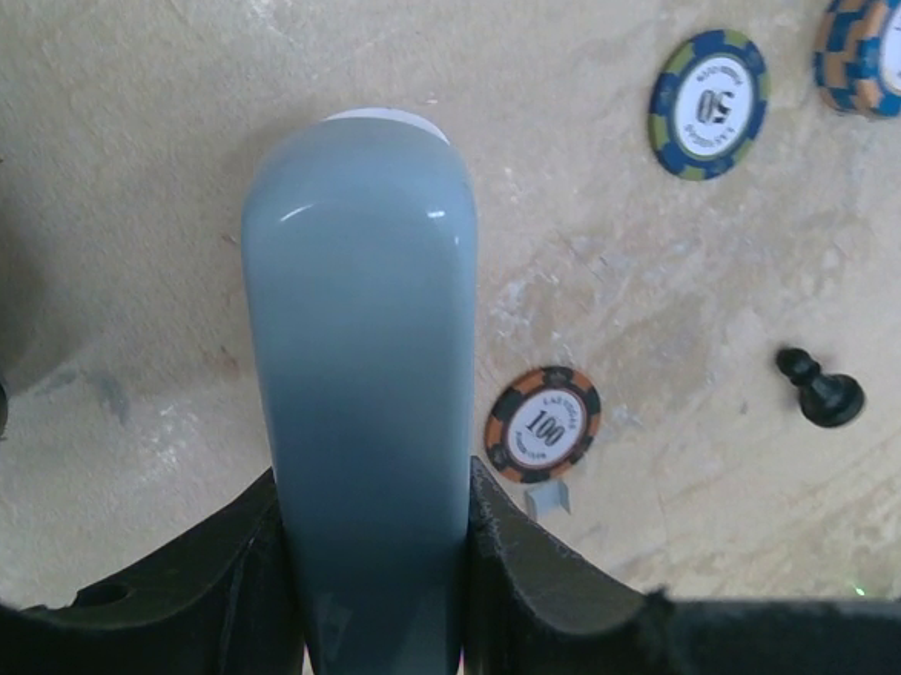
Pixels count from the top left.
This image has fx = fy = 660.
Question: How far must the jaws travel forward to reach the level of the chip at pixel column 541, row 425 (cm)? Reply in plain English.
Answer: The approach-axis offset between the TCP and the chip at pixel column 541, row 425 is 3.9 centimeters.

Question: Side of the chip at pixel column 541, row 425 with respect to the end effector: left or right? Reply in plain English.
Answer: In this image, the chip at pixel column 541, row 425 sits on the gripper's right.

